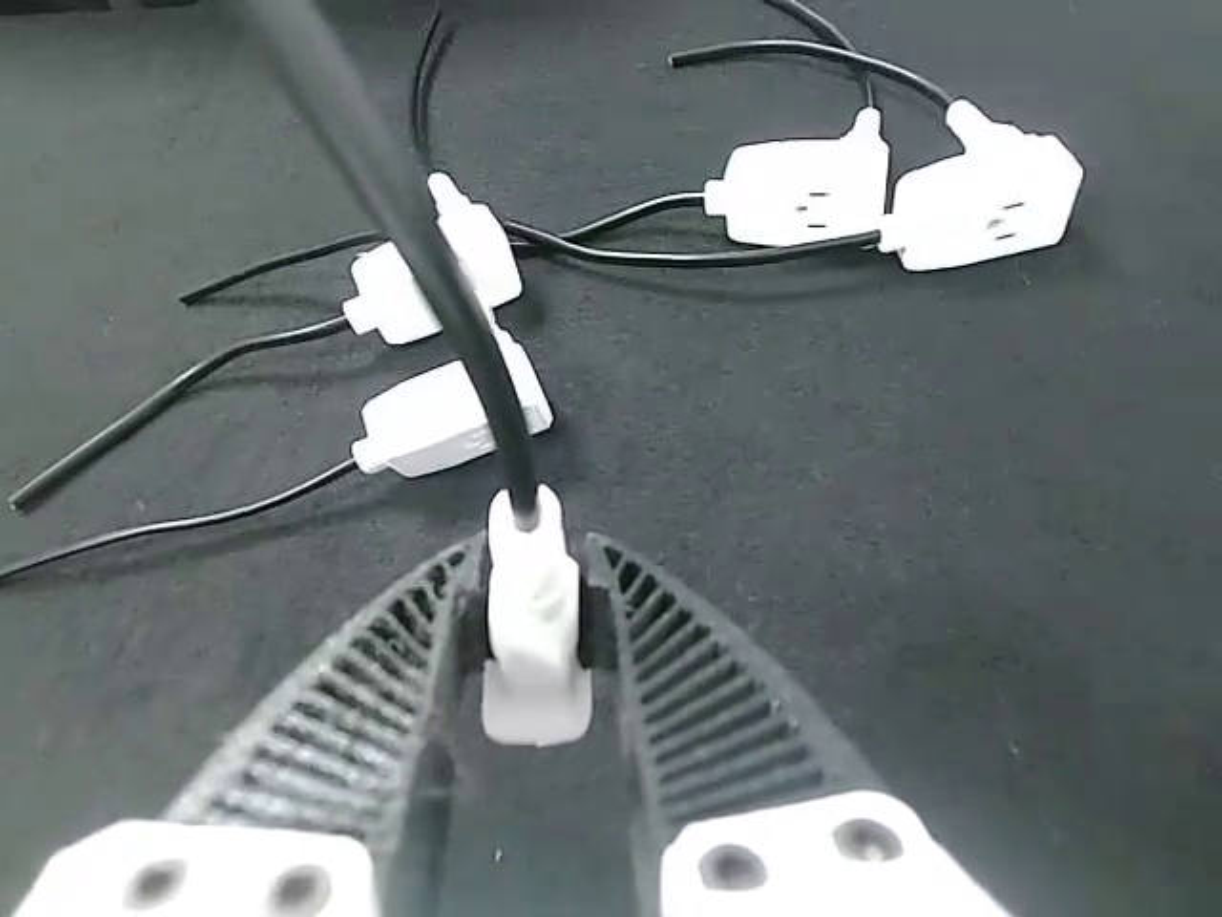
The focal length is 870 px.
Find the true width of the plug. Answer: I'd estimate 0.5in.
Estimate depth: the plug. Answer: That's 4.8in.
